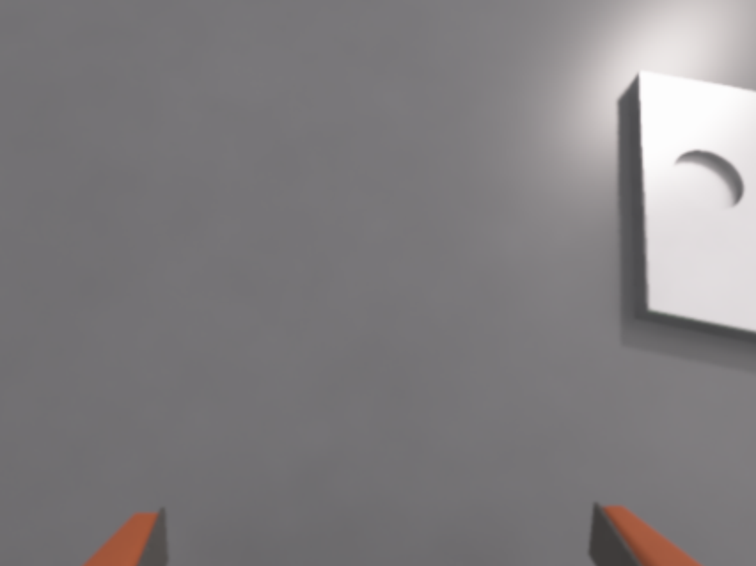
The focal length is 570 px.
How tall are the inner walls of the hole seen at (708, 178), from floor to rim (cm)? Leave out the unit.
0.4
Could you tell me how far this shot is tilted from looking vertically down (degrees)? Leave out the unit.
22
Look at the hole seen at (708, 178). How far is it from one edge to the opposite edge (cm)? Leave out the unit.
2.4
